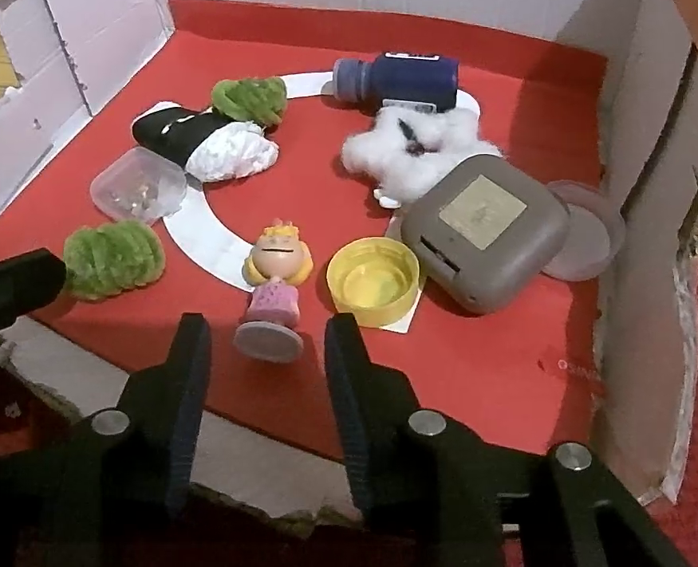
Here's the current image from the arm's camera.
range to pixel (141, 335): 16.0 cm.
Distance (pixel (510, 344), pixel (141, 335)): 12.3 cm.
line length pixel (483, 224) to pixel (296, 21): 16.8 cm.
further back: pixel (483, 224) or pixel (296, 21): Pixel (296, 21).
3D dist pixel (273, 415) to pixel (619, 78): 21.2 cm.
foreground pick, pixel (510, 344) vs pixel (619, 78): Pixel (510, 344).
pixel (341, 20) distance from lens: 23.8 cm.
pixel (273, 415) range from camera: 14.5 cm.
